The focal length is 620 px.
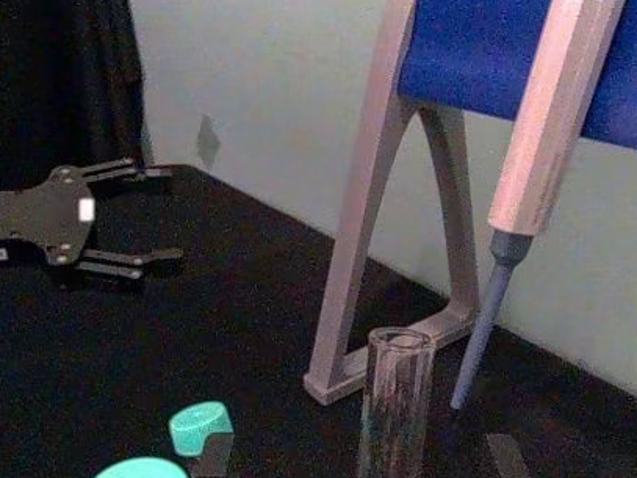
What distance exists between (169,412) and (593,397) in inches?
11.38

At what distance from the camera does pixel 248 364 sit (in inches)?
18.14

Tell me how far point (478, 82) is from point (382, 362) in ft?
0.682

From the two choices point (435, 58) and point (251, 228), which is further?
point (251, 228)

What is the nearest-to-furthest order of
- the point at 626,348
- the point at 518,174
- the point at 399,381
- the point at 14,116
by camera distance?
the point at 399,381 < the point at 518,174 < the point at 626,348 < the point at 14,116

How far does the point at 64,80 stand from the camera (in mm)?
963

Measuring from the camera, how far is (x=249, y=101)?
0.738m

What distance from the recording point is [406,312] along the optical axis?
0.521 m

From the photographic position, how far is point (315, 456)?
37.4cm

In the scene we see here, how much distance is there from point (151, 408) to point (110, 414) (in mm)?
27

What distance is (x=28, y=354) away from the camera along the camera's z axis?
1.563ft

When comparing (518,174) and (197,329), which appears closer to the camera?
(518,174)

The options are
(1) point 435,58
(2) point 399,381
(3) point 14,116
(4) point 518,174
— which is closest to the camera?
(2) point 399,381

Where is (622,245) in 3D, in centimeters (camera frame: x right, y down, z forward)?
(20.2, 0.4, 40.4)

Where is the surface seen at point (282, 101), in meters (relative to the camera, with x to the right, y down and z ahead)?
(-0.039, -0.151, 0.681)

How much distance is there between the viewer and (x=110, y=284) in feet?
1.187

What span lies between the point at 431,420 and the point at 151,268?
0.204m

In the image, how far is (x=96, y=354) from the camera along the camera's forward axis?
1.557 ft

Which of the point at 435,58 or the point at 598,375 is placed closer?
the point at 435,58

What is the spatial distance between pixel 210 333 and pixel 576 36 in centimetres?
35.5

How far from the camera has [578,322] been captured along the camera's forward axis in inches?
17.52

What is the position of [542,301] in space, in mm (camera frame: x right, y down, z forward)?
(171, 48, 466)

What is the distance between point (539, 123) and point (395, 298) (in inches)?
12.00
